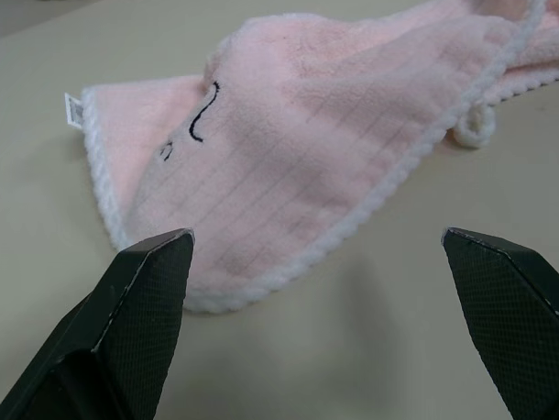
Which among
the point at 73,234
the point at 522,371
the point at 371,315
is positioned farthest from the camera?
the point at 73,234

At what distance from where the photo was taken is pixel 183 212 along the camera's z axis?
154 mm

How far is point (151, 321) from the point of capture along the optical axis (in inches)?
2.87

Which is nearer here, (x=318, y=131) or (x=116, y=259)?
(x=116, y=259)

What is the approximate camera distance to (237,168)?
155 mm

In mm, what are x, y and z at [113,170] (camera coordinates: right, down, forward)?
(-85, -20, 184)

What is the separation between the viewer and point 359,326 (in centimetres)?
12.8

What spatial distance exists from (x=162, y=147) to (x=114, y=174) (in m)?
0.033

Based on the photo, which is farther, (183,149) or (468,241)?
(183,149)

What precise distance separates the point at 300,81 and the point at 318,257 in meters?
0.084

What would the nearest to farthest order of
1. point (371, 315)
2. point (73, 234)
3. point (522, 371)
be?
point (522, 371) → point (371, 315) → point (73, 234)

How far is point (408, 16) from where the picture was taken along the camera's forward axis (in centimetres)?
22.4

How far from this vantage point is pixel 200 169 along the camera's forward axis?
15.7 centimetres

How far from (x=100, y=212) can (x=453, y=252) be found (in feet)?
0.511

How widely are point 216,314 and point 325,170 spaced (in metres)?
0.072

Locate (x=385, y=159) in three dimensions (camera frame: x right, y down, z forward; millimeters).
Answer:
(46, -22, 156)

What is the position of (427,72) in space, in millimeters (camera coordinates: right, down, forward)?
(68, -63, 163)

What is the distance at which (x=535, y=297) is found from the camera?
0.064 m

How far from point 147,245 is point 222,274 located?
0.066 m

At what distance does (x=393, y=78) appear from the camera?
0.526 feet

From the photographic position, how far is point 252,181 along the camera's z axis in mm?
153

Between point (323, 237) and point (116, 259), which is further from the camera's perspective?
point (323, 237)

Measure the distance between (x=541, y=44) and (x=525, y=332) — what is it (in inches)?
7.46
